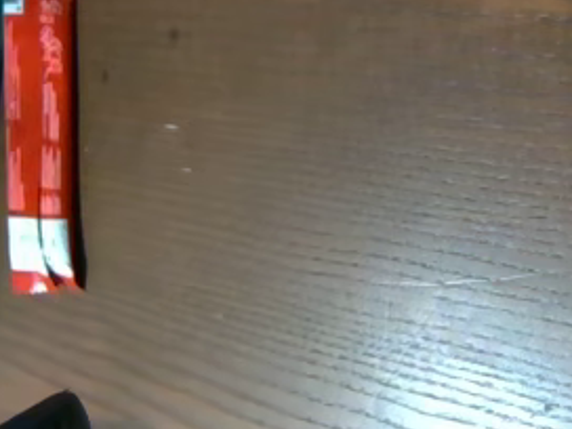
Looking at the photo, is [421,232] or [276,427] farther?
[276,427]

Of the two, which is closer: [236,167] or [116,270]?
[236,167]

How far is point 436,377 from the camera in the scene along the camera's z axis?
0.237 meters

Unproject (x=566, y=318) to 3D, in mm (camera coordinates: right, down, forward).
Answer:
(91, 34, 211)

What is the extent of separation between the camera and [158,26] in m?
0.276

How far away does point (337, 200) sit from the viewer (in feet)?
0.811

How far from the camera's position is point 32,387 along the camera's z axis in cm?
33.9

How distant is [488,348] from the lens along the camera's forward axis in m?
0.226

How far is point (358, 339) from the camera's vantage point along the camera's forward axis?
0.251 meters

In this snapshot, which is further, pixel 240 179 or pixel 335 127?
pixel 240 179

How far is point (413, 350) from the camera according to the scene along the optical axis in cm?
24.0

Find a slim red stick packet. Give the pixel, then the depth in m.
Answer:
(38, 99), 0.300 m

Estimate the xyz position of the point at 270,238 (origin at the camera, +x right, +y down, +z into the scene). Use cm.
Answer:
(-0.5, 0.9, 26.4)

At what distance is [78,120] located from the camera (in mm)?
303

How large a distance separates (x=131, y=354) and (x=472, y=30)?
19.5cm

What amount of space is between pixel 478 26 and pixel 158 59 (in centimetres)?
12.8

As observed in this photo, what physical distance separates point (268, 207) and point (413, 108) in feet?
0.224

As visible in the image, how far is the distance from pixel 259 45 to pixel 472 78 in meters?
0.082
